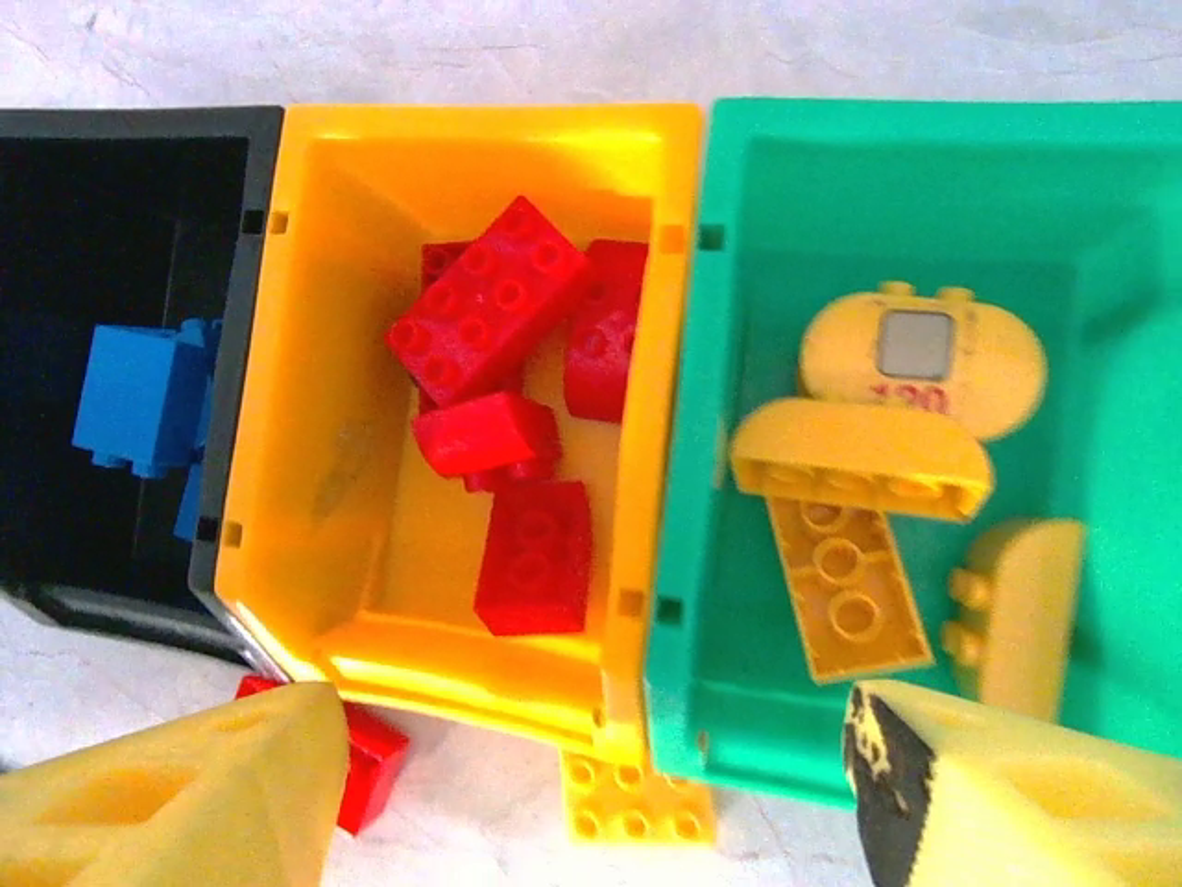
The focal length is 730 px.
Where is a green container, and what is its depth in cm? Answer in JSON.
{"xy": [1044, 207], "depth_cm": 18.1}
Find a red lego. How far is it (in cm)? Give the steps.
Location: (536, 571)
Opposite edges: (533, 485), (533, 632)
Apparent span = 632 - 485 = 147 px
Actual span: about 4.8 cm
Distance = focal length * actual span / apparent span = 730 * 4.8 / 147 = 23.8 cm
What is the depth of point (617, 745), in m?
0.207
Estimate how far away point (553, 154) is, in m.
0.194
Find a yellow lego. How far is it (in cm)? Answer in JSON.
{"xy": [1007, 638], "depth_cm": 19.2}
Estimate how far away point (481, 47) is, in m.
0.279
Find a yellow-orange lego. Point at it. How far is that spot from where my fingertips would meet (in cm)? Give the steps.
Where the fingertips would meet: at (594, 719), depth: about 9.3 cm
Yellow-orange lego: at (617, 802), depth: about 22.9 cm
Ahead = object depth - fingertip depth = 22.9 - 9.3 = 13.6 cm
Right of the fingertips: about 1.0 cm
Down from the fingertips: about 7.8 cm
Straight-line distance = sqrt(ahead^2 + right^2 + down^2) = sqrt(13.6^2 + 1.0^2 + 7.8^2) = 15.7 cm
